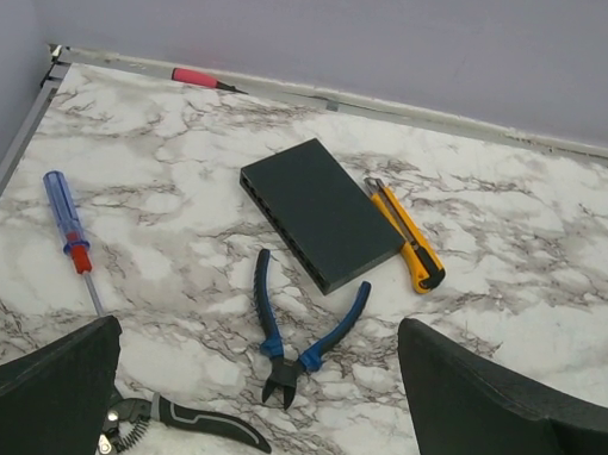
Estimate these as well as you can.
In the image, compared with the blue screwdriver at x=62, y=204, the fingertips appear lower.
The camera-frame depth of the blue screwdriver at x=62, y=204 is 0.447 m.
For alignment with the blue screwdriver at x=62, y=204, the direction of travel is left.
